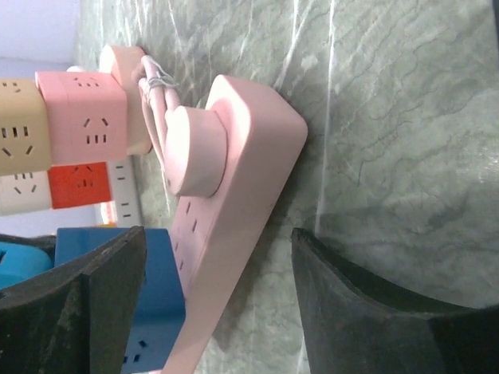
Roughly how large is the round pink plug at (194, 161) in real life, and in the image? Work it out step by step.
Actual span ≈ 3.4 cm
Endpoints: (193, 196), (197, 108)
Apparent span = sqrt((197 - 193)^2 + (196 - 108)^2) = 88 px
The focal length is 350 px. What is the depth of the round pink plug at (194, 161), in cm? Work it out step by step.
Distance = focal length * actual span / apparent span = 350 * 3.4 / 88 = 13.5 cm
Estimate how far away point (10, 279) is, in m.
0.14
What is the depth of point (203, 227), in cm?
15.0
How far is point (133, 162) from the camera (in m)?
0.39
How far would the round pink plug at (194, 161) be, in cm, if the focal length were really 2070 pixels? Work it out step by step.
Distance = focal length * actual span / apparent span = 2070 * 3.4 / 88 = 80.0 cm
